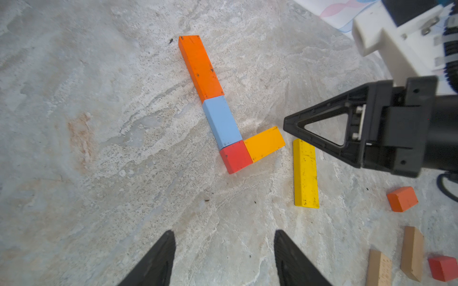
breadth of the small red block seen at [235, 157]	1.3 in
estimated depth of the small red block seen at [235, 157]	7.5 in
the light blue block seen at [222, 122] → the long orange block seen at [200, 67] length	2.9 in
